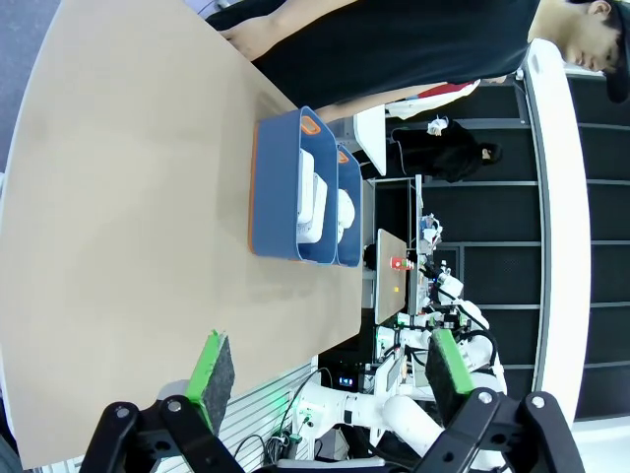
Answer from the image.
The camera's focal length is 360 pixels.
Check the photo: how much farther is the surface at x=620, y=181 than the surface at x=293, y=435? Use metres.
About 2.23 m
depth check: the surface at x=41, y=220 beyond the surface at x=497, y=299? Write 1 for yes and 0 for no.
0
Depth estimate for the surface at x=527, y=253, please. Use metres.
About 3.95 m
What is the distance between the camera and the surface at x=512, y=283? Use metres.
About 4.01 m
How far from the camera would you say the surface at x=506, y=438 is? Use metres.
About 0.09 m
